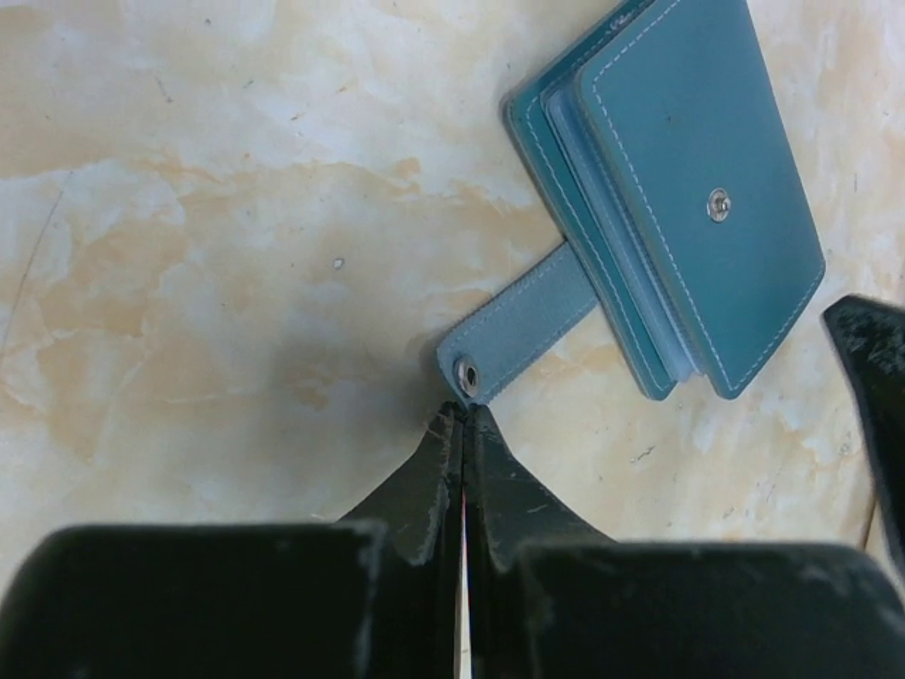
Relative to the hand, does the card holder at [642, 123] fall on the left or right?
=> right
How far is the card holder beyond where the jaws currently end, along the gripper axis?
=> 4.7 cm
